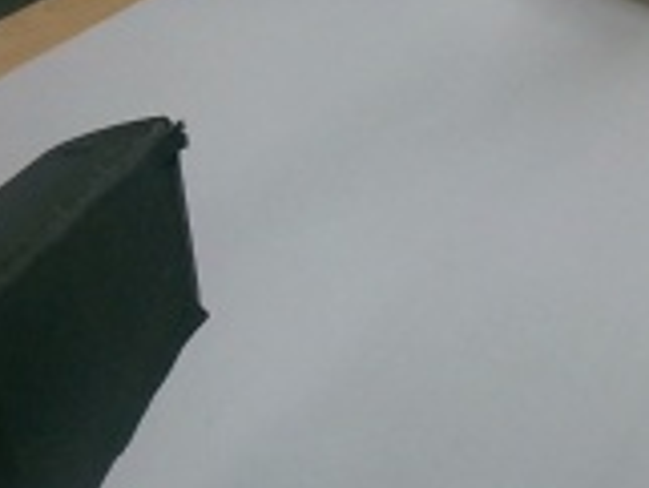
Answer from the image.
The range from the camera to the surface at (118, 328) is 8.4 cm.
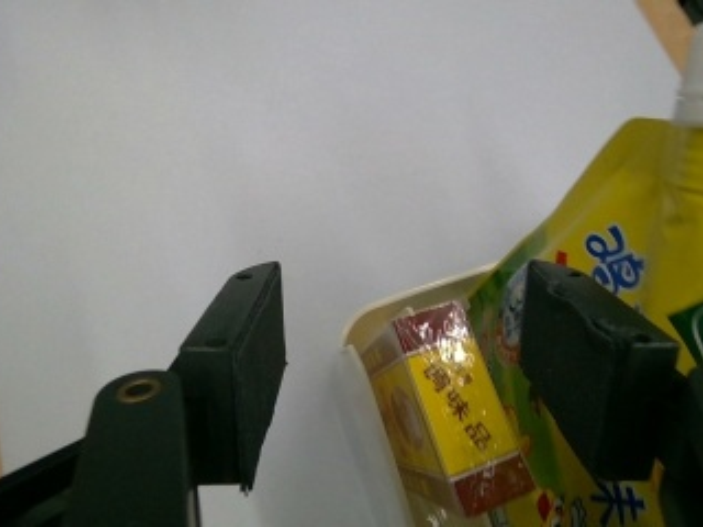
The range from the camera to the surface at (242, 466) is 7.2 cm.
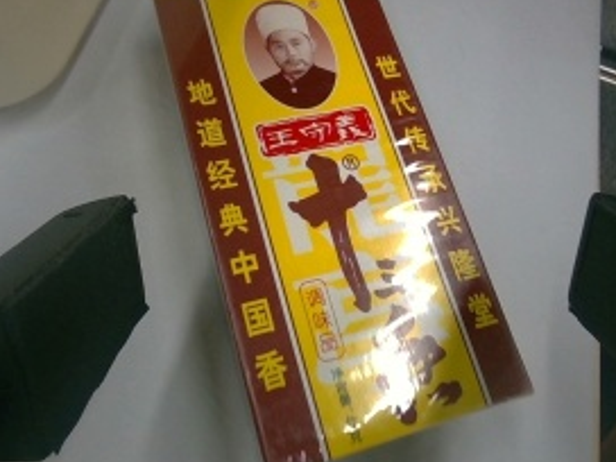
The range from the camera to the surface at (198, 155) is 11.2 cm.
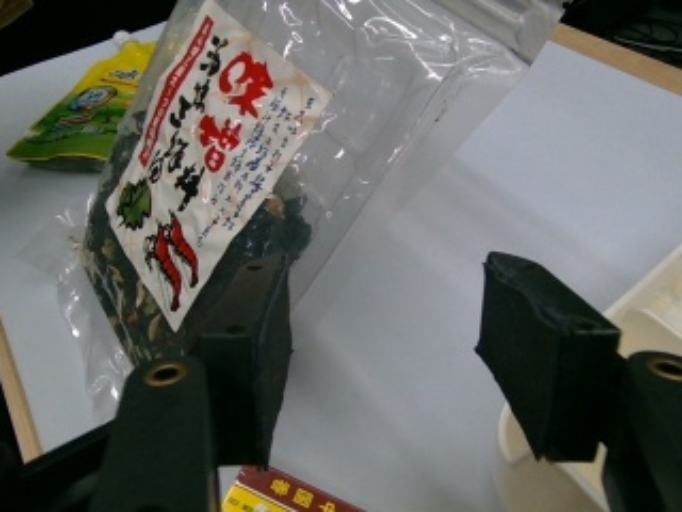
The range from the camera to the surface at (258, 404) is 7.1 cm.
